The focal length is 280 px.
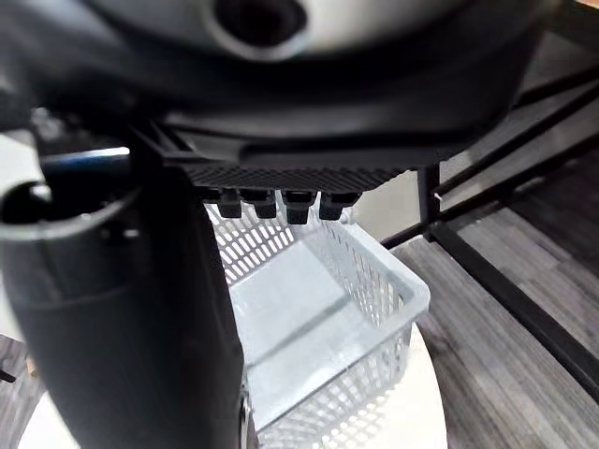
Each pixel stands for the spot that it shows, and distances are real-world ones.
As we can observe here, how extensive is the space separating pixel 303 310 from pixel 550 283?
2.096ft

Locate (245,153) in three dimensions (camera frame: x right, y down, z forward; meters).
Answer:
(-0.013, -0.016, 0.061)

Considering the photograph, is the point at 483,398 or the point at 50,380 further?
the point at 483,398

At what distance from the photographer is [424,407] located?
343 millimetres

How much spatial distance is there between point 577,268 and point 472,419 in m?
0.450

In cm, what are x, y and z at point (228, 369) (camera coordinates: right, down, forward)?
(-2.3, 4.2, 8.4)

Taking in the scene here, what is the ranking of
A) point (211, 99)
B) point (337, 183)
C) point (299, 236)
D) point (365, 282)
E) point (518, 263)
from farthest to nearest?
point (518, 263) > point (299, 236) > point (365, 282) > point (337, 183) > point (211, 99)

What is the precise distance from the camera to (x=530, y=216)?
2.643 ft

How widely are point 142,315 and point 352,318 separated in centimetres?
42.1

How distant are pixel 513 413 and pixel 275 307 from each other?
54.4 cm

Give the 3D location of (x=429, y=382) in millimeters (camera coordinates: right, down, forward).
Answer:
(158, 194, 356)

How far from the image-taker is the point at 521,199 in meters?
0.843

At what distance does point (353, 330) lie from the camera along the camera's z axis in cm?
43.5

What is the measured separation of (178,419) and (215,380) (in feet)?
0.039

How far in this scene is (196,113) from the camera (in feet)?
0.176

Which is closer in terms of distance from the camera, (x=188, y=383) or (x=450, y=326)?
(x=188, y=383)

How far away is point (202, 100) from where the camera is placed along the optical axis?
0.052m

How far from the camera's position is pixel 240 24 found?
0.043m

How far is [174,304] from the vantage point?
2.54 inches

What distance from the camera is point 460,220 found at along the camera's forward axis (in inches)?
34.38

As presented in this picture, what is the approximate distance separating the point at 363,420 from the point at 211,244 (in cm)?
38.7

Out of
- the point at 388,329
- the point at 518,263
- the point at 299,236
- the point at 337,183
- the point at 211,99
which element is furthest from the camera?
the point at 518,263

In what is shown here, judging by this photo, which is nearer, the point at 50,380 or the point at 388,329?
the point at 50,380
